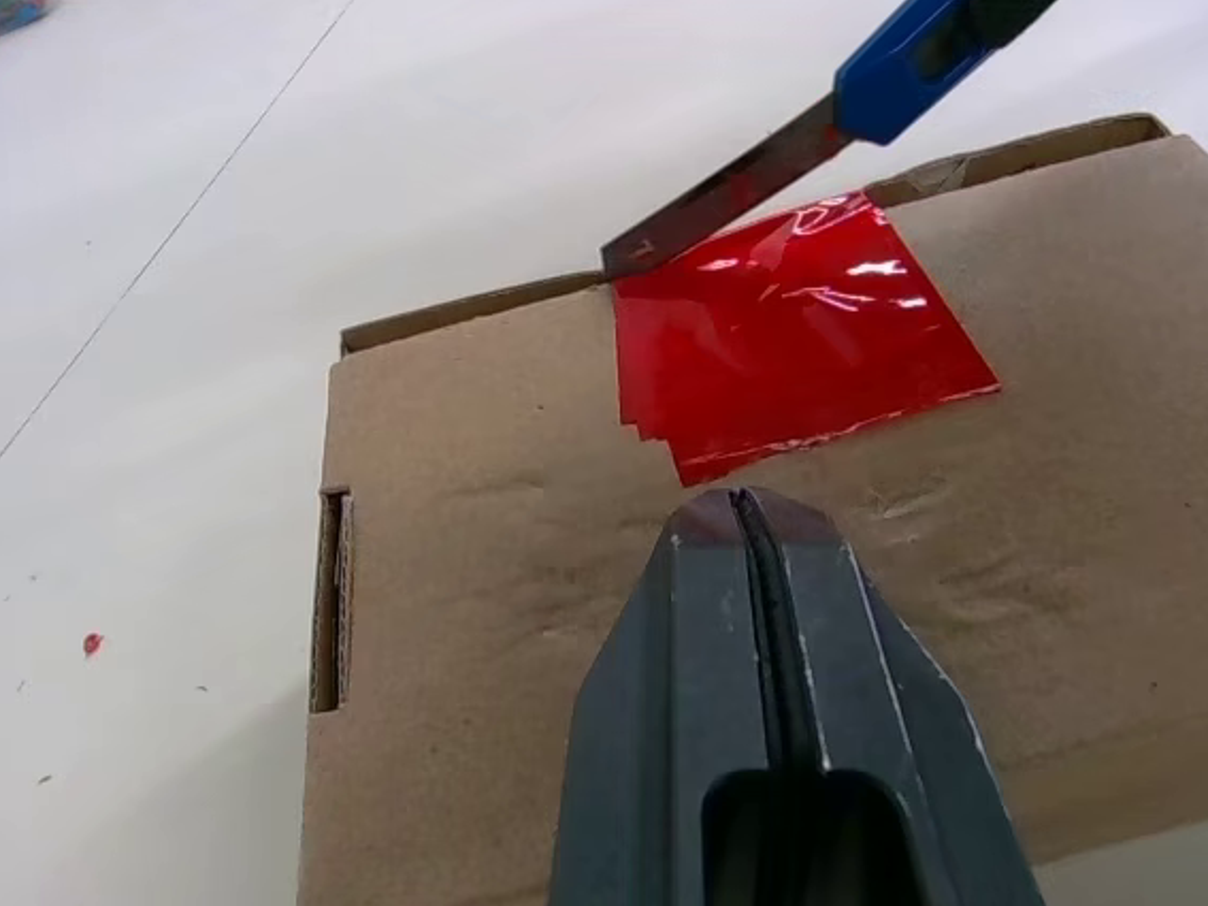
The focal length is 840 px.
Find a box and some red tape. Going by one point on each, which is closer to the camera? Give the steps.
Box: at (1117, 540), depth ≈ 9.8 cm
Red tape: at (795, 331), depth ≈ 12.8 cm
Comparison: 9.8 < 12.8
Closer to the camera: box
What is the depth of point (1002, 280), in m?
0.13
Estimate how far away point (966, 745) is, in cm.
6.2
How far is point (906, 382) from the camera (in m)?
0.12
